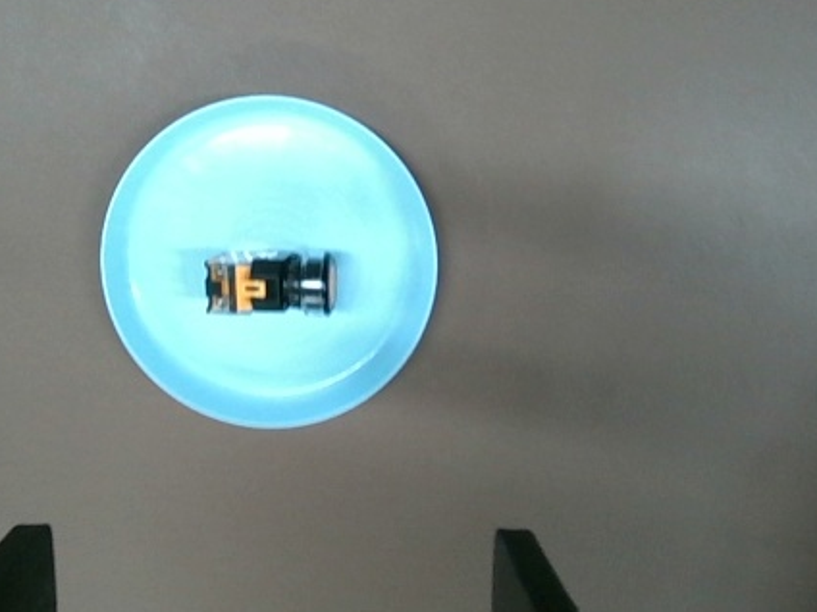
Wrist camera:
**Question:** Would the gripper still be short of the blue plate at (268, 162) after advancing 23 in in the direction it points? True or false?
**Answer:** False.

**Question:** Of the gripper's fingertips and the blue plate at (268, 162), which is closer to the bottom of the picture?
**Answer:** The gripper's fingertips are nearer the bottom of the picture than the blue plate at (268, 162).

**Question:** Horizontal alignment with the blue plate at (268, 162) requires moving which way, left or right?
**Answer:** Going by the photo, left.

